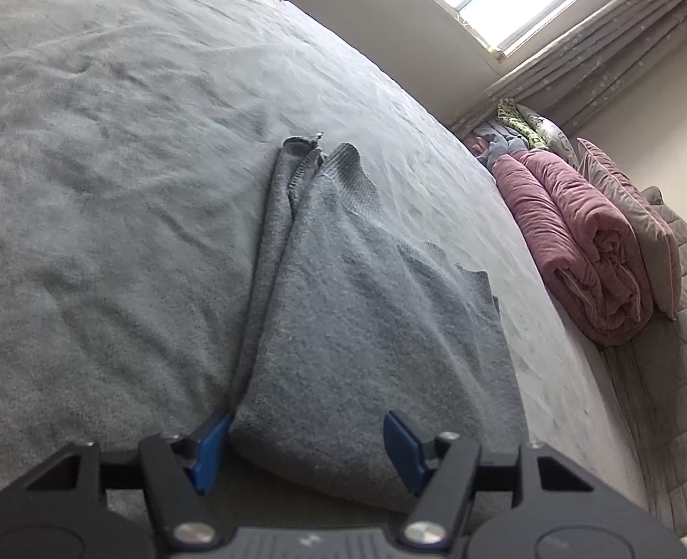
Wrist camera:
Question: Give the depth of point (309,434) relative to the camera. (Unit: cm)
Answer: Around 14.7 centimetres.

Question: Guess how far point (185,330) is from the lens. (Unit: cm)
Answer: That's 15.3 centimetres.

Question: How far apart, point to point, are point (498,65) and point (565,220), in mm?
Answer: Estimated: 1579 millimetres.

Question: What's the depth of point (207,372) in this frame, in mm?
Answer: Close to 150 millimetres.

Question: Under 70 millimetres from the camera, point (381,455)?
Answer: No

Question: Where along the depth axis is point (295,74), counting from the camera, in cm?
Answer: That's 50.2 centimetres.

